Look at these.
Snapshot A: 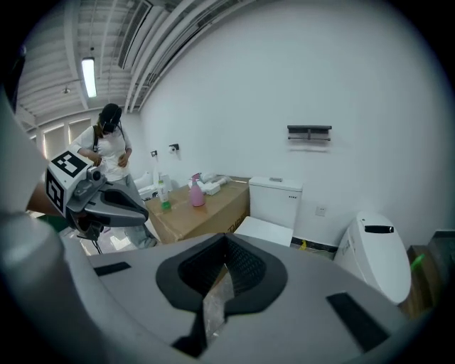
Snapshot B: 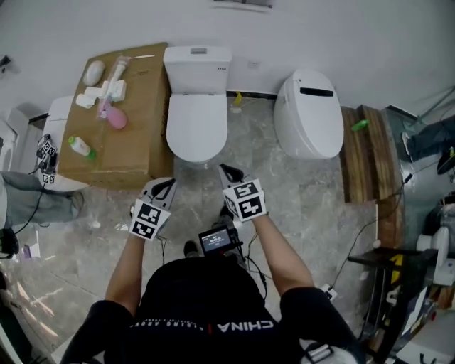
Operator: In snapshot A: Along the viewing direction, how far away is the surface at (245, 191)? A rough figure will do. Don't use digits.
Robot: eighty-two centimetres
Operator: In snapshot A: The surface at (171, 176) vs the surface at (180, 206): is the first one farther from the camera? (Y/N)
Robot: Y
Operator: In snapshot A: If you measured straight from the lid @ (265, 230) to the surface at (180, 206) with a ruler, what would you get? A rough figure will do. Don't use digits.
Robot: sixty centimetres
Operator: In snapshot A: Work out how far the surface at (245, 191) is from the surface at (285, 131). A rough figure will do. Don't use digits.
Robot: fifty-six centimetres
